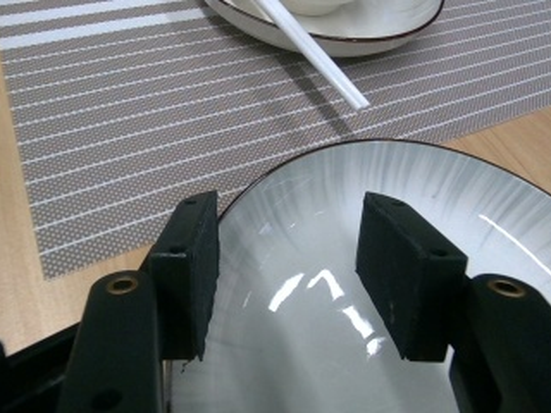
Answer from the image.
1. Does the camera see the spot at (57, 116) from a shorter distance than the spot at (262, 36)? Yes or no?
Yes.
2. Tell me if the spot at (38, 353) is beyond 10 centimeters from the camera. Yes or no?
No.
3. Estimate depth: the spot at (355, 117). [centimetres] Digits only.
22.6
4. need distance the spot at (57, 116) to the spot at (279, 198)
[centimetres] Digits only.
13.2
